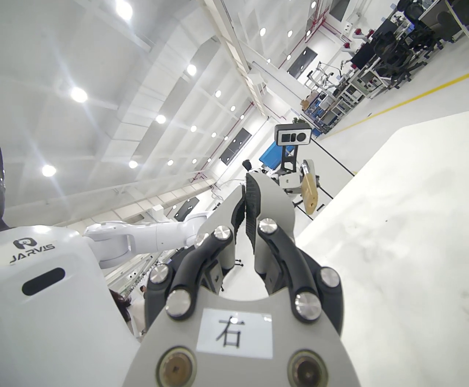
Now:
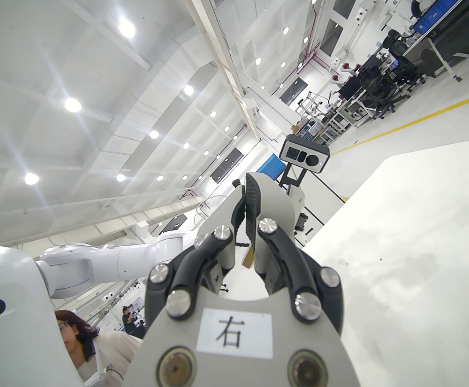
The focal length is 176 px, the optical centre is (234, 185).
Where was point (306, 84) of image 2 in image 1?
[315, 54]
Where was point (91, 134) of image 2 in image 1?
[100, 123]
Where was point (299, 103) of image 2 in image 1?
[308, 75]
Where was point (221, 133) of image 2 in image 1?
[227, 114]
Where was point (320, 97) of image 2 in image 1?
[331, 68]
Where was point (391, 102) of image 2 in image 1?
[407, 70]
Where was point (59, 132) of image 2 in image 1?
[69, 123]
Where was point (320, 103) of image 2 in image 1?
[331, 74]
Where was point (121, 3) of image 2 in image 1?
out of view
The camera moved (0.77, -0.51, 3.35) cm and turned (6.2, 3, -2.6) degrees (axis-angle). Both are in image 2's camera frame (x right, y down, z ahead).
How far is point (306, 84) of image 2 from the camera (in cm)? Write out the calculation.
Same point in image 1: (315, 54)
Lens distortion: too large to triangulate
Depth by eye ≈ 588.6 cm
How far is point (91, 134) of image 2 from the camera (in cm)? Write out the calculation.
Same point in image 1: (100, 123)
Lens distortion: too large to triangulate
Depth by eye ≈ 273.6 cm
